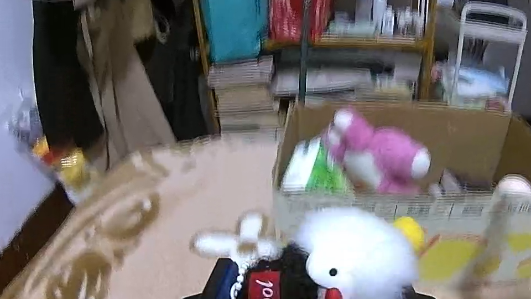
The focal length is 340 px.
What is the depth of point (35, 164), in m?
0.900
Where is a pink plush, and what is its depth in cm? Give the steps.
Location: (385, 160)
Opposite edges: (363, 184), (387, 127)
Size in the image = sqrt((387 - 363)**2 + (184 - 127)**2) = 62 px
True size ~ 5.2 cm
Depth = focal length * true size / size in the image = 340 * 5.2 / 62 = 28.5 cm
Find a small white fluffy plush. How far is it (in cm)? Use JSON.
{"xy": [360, 256], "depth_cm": 9.9}
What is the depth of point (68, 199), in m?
1.053
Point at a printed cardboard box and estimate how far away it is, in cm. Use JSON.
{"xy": [480, 238], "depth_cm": 23.8}
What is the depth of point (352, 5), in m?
0.996
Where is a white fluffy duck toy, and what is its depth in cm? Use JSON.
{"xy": [329, 295], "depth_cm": 9.2}
